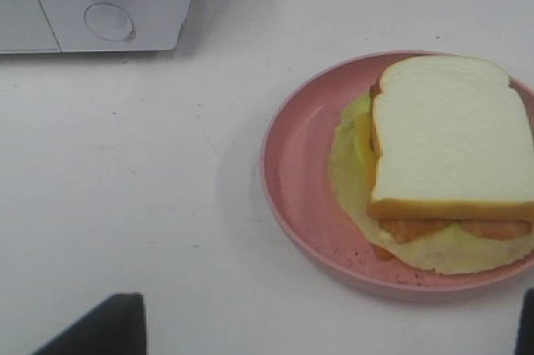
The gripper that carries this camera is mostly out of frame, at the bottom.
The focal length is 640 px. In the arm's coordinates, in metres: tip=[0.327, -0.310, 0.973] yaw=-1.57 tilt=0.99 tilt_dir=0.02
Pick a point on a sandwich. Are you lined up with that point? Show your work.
Sandwich: at (460, 145)
Where the gripper would land if it went straight down: below the picture
Error right in the picture ~ 0.083 m
Error up in the picture ~ 0.206 m
Picture right, in the arm's axes = (cos(yaw), sin(yaw)) = (cos(-1.57), sin(-1.57)) = (0.001, -1.000)
Picture up, in the arm's axes = (-sin(yaw), cos(yaw)) = (1.000, 0.001)
Move = error right * picture right + error up * picture up = 0.083 * (0.001, -1.000) + 0.206 * (1.000, 0.001) = (0.206, -0.083) m
New position = tip + move = (0.327, -0.310) + (0.206, -0.083) = (0.533, -0.393) m
Length of the move = sqrt(0.206**2 + (-0.083)**2) = 0.222 m
Lined up (within 0.02 m)? 0.222 >= 0.02, so no
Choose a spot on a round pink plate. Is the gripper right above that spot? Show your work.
Round pink plate: at (294, 183)
Where the gripper would land if it went straight down: below the picture
Error right in the picture ~ -0.024 m
Error up in the picture ~ 0.208 m
Picture right, in the arm's axes = (cos(yaw), sin(yaw)) = (cos(-1.57), sin(-1.57)) = (0.001, -1.000)
Picture up, in the arm's axes = (-sin(yaw), cos(yaw)) = (1.000, 0.001)
Move = error right * picture right + error up * picture up = -0.024 * (0.001, -1.000) + 0.208 * (1.000, 0.001) = (0.208, 0.024) m
New position = tip + move = (0.327, -0.310) + (0.208, 0.024) = (0.535, -0.286) m
Length of the move = sqrt(0.208**2 + 0.024**2) = 0.209 m
Lined up (within 0.02 m)? 0.209 >= 0.02, so no
